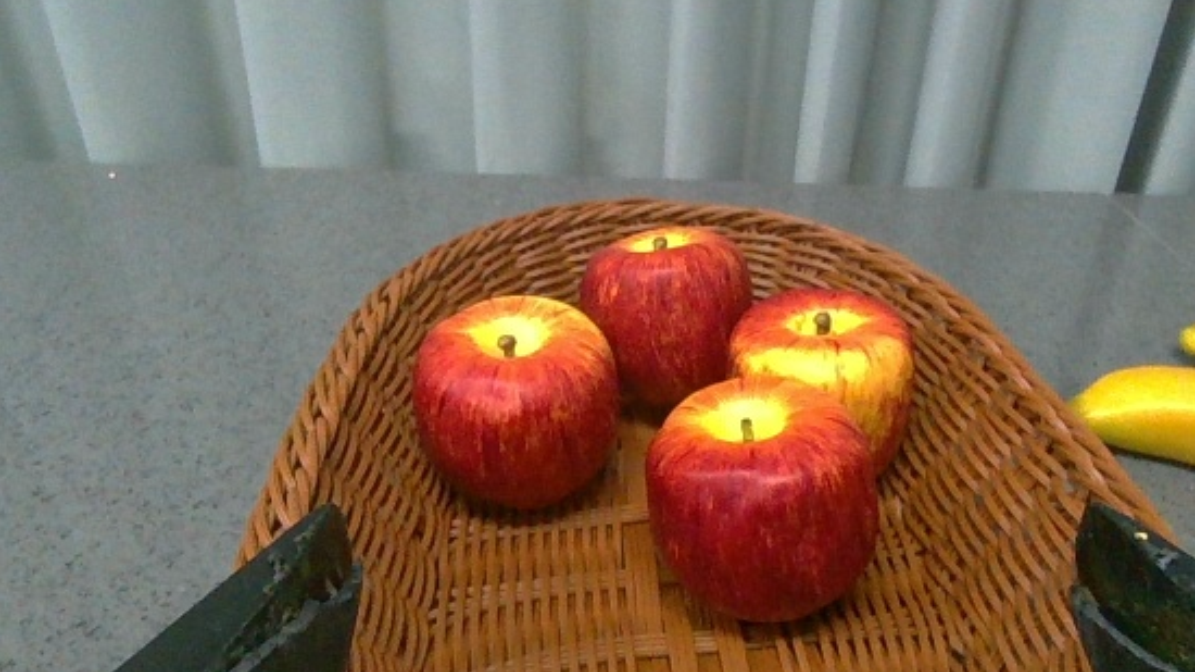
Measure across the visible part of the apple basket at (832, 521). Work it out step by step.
Real size ≈ 23.9 cm
Endpoints: (250, 521), (1163, 521)
Size in the image = 1163 - 250 = 913 px
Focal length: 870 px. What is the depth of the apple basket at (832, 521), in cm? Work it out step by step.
Distance from the camera = focal length * real size / size in the image = 870 * 23.9 / 913 = 22.8 cm
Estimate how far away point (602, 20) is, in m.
0.63
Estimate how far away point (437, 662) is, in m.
0.25
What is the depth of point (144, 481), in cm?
33.8
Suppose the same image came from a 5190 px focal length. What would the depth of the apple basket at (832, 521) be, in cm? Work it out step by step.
Distance from the camera = focal length * real size / size in the image = 5190 * 23.9 / 913 = 135.9 cm
